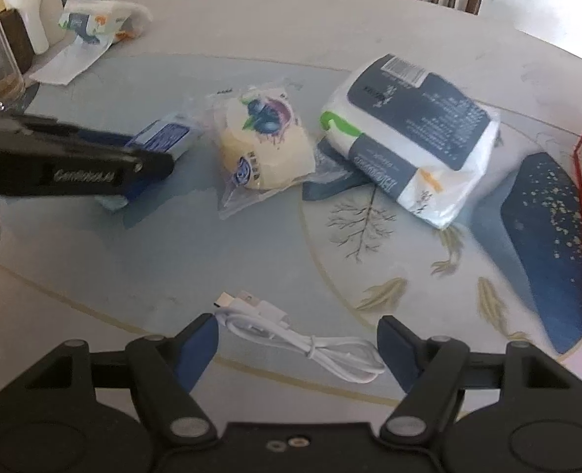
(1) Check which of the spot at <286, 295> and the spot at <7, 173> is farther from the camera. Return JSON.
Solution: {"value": "spot at <286, 295>"}
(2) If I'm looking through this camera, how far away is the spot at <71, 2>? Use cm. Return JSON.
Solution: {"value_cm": 35.3}
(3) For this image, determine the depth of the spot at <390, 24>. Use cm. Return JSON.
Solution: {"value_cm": 41.6}
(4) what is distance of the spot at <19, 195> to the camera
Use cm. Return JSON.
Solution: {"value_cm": 12.5}
